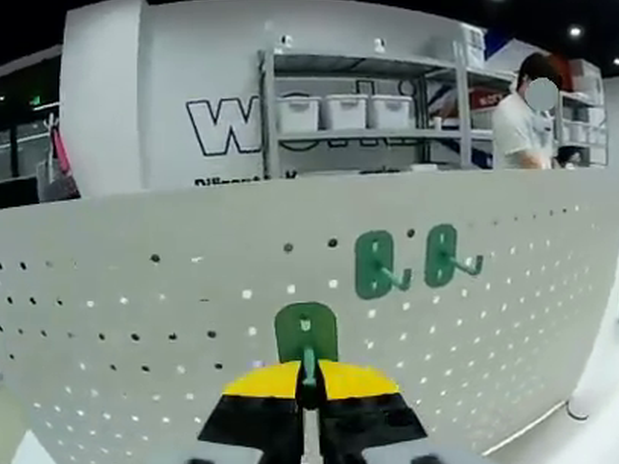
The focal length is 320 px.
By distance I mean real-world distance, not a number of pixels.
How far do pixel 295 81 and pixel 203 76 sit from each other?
77.0 cm

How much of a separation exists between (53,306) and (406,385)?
267 millimetres

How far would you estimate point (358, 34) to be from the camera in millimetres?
2507

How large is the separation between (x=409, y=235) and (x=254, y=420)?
157 mm

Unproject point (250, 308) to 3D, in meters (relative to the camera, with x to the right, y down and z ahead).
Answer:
(-0.035, 0.046, 0.186)

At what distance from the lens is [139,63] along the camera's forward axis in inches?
76.27

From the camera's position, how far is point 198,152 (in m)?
2.416

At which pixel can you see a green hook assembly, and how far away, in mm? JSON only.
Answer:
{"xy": [306, 335], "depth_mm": 125}

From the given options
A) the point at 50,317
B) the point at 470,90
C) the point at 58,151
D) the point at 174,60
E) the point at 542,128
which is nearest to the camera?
the point at 50,317

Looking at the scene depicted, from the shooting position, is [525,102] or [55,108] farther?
[55,108]

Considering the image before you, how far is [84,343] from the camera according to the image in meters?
0.169

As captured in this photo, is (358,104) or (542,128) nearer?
(542,128)

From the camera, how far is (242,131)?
2469 mm

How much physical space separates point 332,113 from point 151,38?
66.67 inches

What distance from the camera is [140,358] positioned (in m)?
0.179

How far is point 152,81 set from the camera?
2187mm

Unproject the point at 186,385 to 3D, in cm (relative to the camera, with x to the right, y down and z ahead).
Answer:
(-8.3, 10.6, 19.1)

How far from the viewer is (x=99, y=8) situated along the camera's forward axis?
168.3cm

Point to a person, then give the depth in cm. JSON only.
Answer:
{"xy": [520, 122], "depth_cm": 118.1}

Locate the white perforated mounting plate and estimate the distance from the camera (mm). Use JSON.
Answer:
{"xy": [143, 326], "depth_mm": 175}
